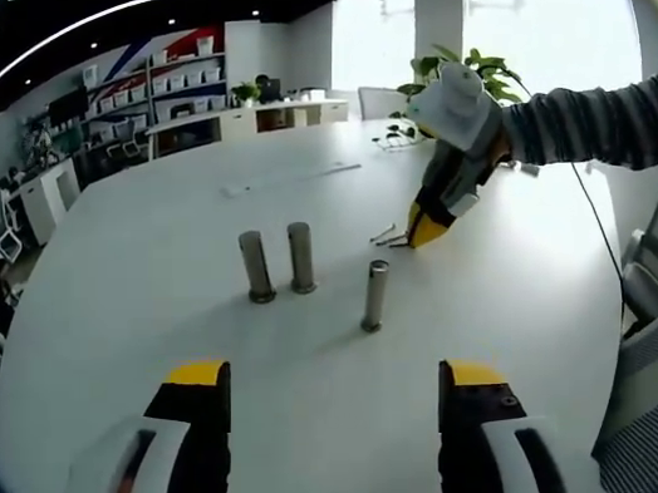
Operator: Which object has the greater depth, pixel (318, 79) or pixel (254, 107)?
Robot: pixel (318, 79)
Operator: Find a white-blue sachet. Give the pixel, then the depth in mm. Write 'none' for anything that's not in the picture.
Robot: none
Operator: Give a pixel on any metal pins, and its distance along the optical axis in mm. Write 'none' for anything that's not in the picture.
Robot: (374, 296), 188 millimeters
